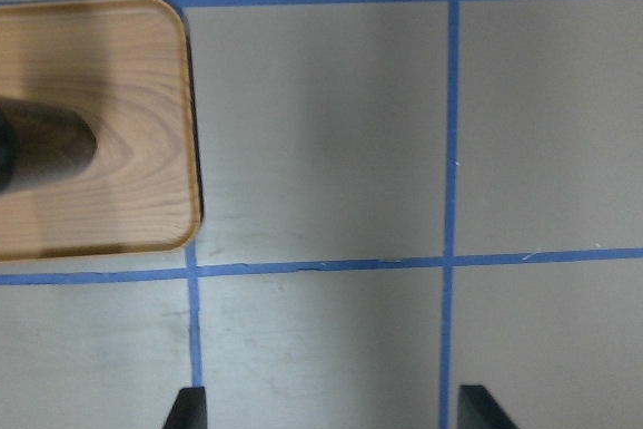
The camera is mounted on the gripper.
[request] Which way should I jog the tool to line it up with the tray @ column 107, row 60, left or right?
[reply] left
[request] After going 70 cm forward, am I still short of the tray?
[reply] no
